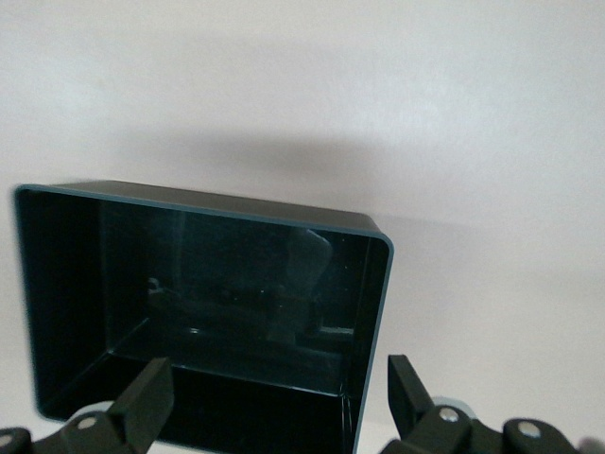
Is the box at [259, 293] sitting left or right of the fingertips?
left
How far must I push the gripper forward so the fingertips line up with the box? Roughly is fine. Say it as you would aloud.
twenty-five centimetres
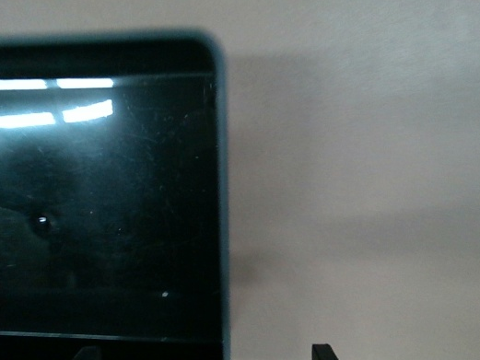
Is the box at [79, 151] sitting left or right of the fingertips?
left
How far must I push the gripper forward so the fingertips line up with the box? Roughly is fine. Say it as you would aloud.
eleven centimetres
